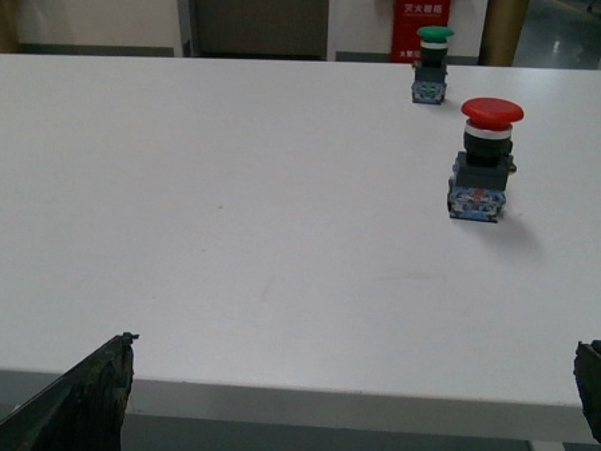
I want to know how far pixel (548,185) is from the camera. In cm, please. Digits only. 42.0
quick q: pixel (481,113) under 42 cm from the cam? yes
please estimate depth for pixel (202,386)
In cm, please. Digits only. 24.3
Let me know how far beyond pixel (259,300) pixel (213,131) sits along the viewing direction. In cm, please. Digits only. 22.6
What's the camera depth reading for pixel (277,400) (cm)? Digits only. 24.3
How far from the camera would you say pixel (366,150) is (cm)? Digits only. 47.8
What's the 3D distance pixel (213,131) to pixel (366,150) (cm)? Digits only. 15.1
